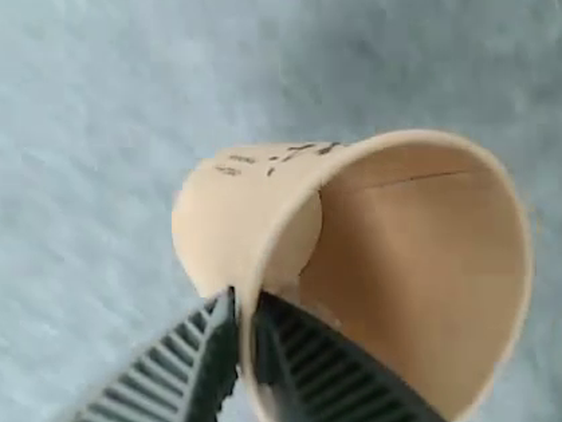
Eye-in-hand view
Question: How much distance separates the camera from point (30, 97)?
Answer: approximately 335 mm

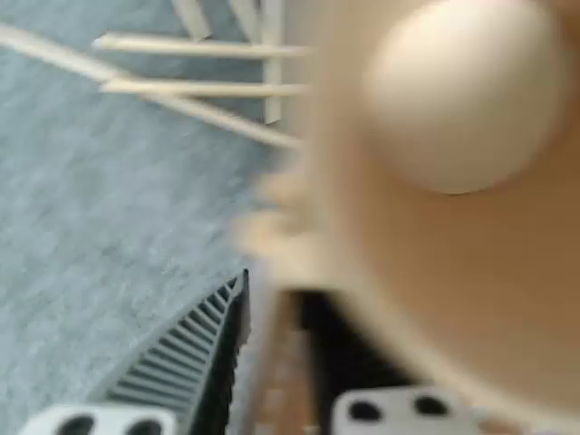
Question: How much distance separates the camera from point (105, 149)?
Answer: approximately 235 mm

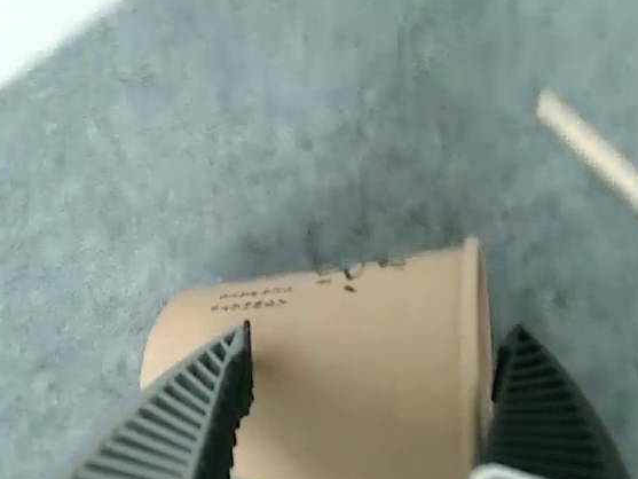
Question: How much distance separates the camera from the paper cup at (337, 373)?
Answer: approximately 128 mm

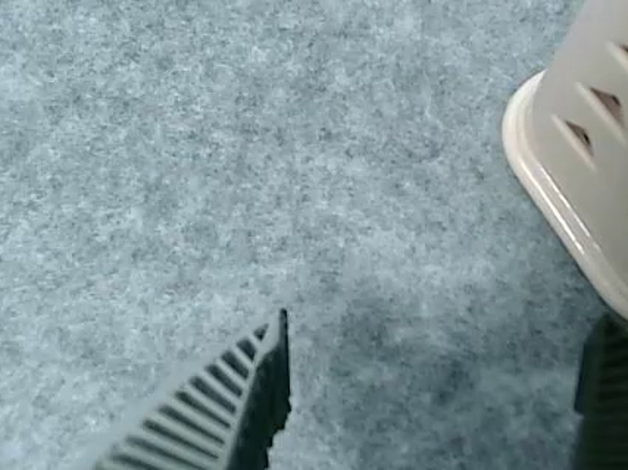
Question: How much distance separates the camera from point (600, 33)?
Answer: approximately 100 mm

